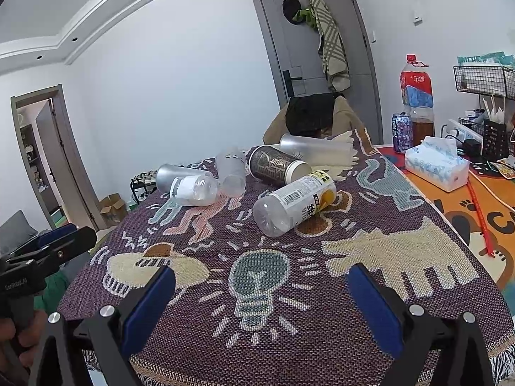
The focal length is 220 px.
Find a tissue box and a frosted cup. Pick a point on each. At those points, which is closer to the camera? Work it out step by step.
Tissue box: pixel (435, 160), depth ≈ 33.1 cm
Frosted cup: pixel (317, 152), depth ≈ 54.1 cm
Comparison: 33.1 < 54.1
Closer to the camera: tissue box
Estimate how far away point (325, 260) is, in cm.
26.1
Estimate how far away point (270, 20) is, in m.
1.368
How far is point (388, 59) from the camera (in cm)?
115.7
